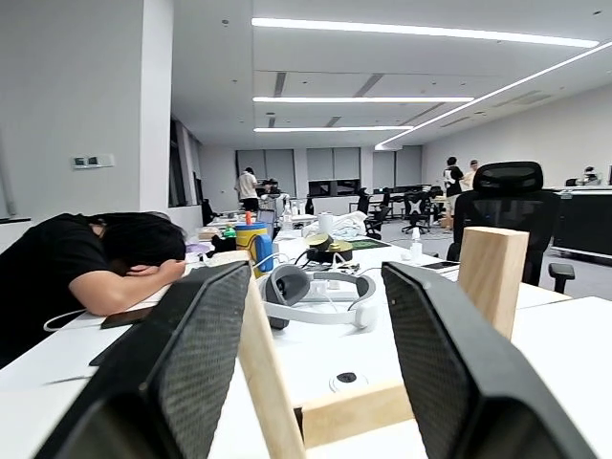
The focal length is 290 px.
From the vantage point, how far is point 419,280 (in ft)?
0.24

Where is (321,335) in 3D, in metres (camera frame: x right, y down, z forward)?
(0.018, 0.164, 0.560)

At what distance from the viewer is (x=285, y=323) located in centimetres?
59.0

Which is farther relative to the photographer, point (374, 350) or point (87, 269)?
point (87, 269)

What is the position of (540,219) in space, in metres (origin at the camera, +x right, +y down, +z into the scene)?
(1.138, -0.157, 1.446)

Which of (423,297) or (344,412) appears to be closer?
(423,297)

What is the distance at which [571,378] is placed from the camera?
39.2cm

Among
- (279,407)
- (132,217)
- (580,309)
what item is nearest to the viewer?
(279,407)

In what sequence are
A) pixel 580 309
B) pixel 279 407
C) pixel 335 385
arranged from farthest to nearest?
1. pixel 580 309
2. pixel 335 385
3. pixel 279 407

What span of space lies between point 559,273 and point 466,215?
60.7cm

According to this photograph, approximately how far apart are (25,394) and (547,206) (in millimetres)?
1930

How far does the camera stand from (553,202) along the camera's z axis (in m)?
1.42

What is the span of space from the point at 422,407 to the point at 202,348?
5.4 centimetres

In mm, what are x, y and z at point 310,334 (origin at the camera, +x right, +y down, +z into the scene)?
(-4, 164, 569)

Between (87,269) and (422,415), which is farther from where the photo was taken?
(87,269)

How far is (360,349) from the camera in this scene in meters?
0.50

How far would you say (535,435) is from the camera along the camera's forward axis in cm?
4.5

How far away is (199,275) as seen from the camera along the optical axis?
0.08 meters

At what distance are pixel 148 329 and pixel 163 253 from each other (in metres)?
1.10

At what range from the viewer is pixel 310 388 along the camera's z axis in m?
0.41

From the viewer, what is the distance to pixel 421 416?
0.07 m

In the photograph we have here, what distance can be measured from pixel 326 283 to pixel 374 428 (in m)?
0.56

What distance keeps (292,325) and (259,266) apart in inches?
7.79
